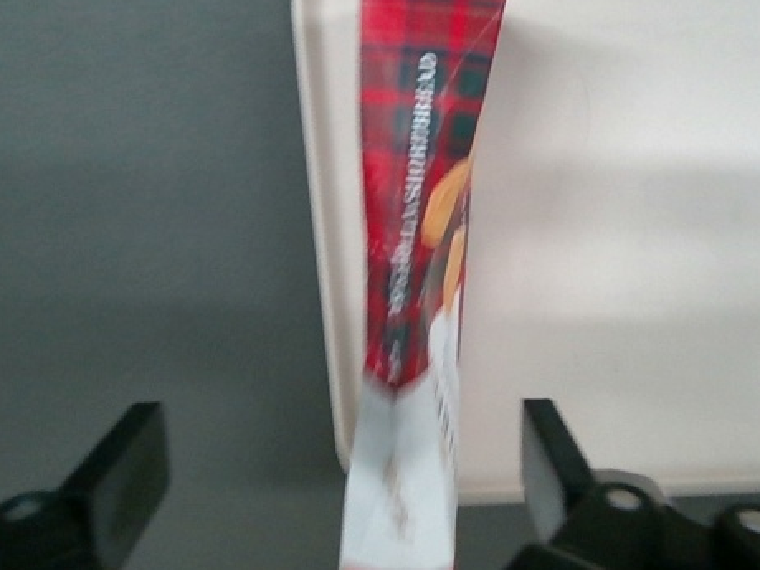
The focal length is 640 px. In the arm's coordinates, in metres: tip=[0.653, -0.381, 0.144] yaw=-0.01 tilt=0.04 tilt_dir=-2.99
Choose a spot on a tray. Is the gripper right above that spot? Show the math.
Tray: at (688, 266)
Going straight down, the gripper lands at: (371, 265)
Gap right in the picture ≈ 0.146 m
Gap up in the picture ≈ -0.001 m
Picture right, in the arm's axes = (cos(yaw), sin(yaw)) = (cos(-0.01), sin(-0.01)) = (1.000, -0.010)
Picture up, in the arm's axes = (-sin(yaw), cos(yaw)) = (0.010, 1.000)
Move = gap right · picture right + gap up · picture up = 0.146 · (1.000, -0.010) + (-0.001) · (0.010, 1.000) = (0.146, -0.002) m
Target = tip + move = (0.653, -0.381) + (0.146, -0.002) = (0.799, -0.383) m
Distance to move = √(0.146² + (-0.002)²) = 0.146 m
Lined up (within 0.02 m)? 0.146 ≥ 0.02, so no
